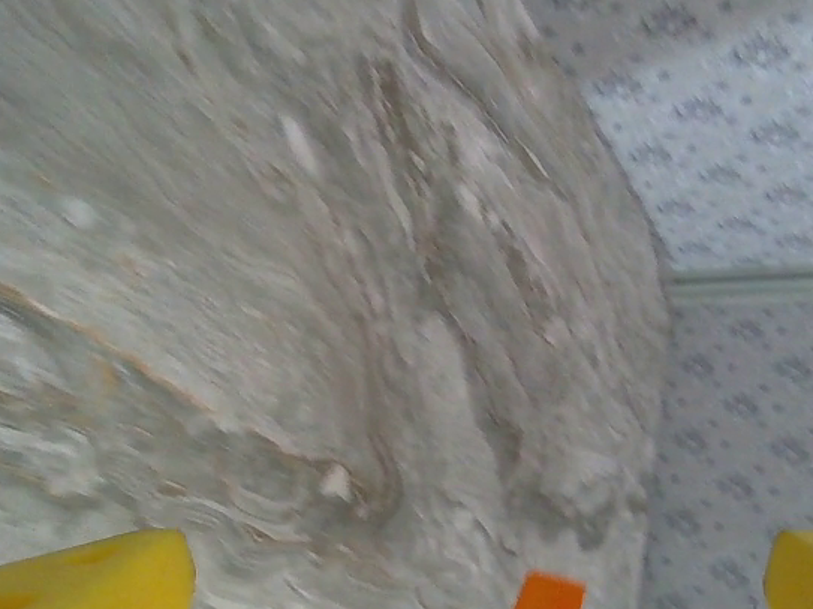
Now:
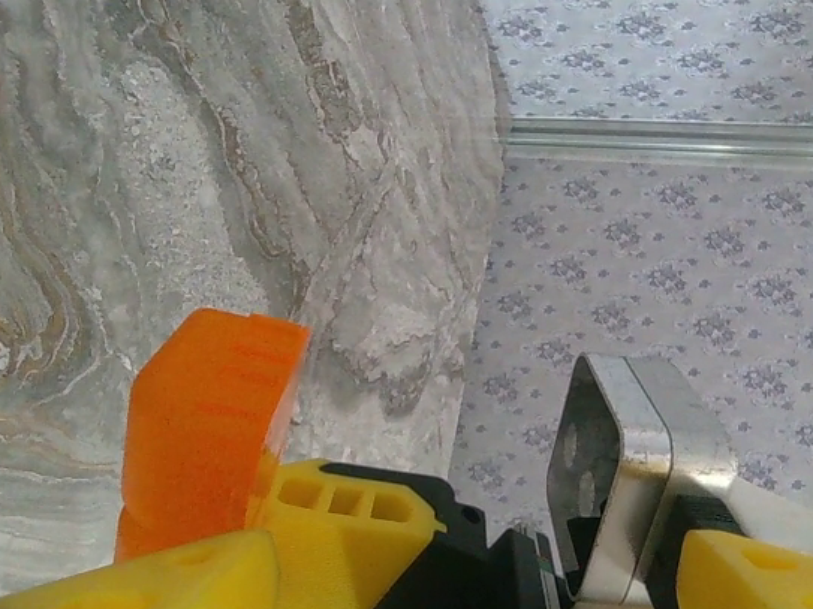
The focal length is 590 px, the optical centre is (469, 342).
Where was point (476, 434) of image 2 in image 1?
[663, 567]
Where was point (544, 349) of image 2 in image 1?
[724, 483]
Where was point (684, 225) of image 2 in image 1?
out of view
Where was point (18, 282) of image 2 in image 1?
[372, 463]
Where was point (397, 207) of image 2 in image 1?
[583, 371]
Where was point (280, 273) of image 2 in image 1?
[504, 437]
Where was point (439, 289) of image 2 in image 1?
[619, 433]
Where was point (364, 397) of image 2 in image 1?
[564, 532]
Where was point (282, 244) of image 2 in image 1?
[505, 417]
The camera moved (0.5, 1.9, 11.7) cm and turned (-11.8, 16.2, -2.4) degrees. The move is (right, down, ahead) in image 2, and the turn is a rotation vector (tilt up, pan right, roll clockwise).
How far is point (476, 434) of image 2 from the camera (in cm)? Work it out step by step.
Match in image 1: (663, 567)
Lens distortion: small
Corrected for the turn = (663, 567) rotated by (11.8, -16.2, 2.4) degrees = (478, 432)
Parallax in x = 478 - 476 = 2 px, too small to triangulate
Estimated depth ≈ 78.6 cm
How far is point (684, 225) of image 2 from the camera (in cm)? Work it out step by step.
Match in image 1: out of view, so can't triangulate
Estimated depth ≈ 77.2 cm
